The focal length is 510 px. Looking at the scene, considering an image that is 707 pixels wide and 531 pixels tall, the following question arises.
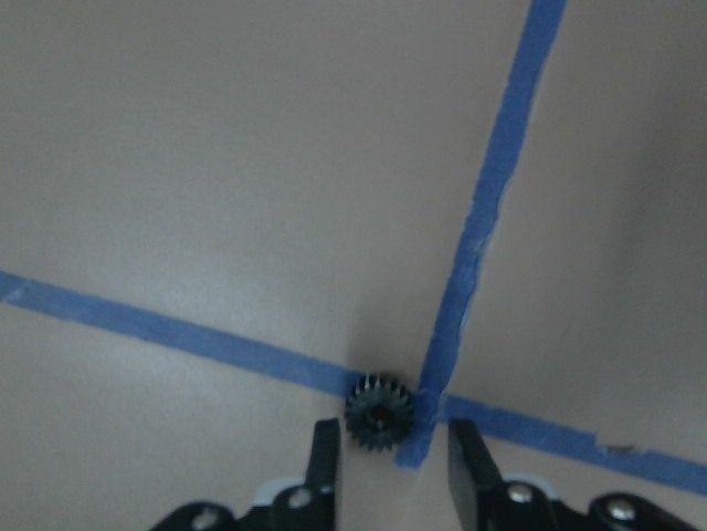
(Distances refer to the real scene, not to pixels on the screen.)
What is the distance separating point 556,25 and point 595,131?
3.3cm

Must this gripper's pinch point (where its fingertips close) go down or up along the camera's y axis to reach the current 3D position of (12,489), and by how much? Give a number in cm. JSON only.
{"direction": "down", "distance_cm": 2.1}

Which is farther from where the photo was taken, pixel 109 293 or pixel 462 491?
pixel 109 293

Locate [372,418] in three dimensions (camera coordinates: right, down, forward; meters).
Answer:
(0.005, 0.048, 0.160)

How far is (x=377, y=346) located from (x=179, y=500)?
3.39 inches

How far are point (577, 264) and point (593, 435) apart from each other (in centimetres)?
5.5

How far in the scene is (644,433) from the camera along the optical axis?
0.16 meters

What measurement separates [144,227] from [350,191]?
0.222ft

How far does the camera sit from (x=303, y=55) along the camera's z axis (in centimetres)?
15.7

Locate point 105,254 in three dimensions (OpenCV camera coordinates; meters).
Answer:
(-0.082, -0.003, 0.167)

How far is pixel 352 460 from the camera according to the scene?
0.17m

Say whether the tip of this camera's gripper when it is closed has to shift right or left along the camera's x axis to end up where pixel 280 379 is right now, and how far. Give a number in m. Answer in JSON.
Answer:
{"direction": "left", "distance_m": 0.037}

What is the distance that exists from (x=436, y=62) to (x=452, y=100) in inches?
0.48

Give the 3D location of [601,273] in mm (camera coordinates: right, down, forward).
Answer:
(76, 3, 158)

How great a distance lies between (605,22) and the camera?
0.494 ft

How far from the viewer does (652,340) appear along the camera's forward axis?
0.523 ft

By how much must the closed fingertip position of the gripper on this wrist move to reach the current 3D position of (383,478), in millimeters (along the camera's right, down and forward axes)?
(-3, 12, 9)

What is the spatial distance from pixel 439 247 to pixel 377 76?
5.5 cm

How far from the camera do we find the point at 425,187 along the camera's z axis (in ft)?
0.52

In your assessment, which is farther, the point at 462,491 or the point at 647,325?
the point at 647,325

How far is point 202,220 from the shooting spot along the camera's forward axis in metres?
0.16

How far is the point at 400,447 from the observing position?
16.8 centimetres

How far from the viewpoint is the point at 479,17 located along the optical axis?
153 mm

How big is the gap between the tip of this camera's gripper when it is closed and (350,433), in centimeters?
1.5
